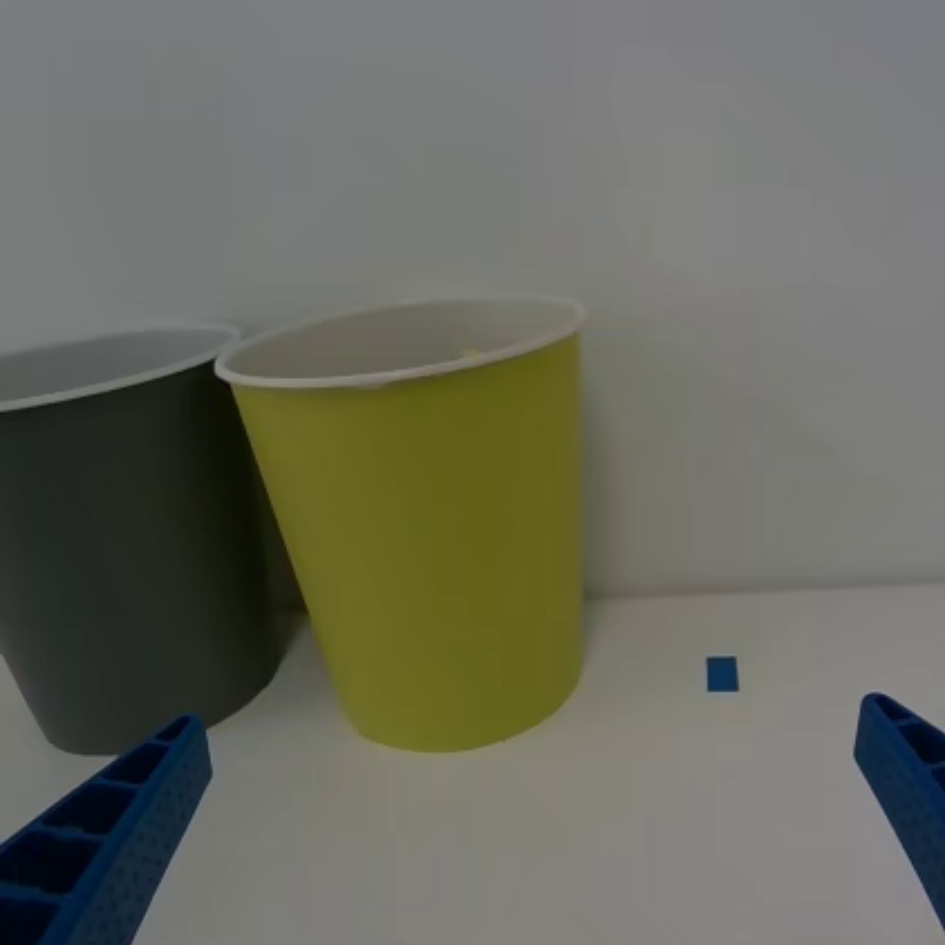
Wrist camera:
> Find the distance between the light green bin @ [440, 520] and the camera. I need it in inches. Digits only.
17.2
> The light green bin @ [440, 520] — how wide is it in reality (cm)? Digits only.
16.6
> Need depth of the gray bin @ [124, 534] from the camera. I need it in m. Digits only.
0.474
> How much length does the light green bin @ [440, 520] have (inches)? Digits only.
10.9
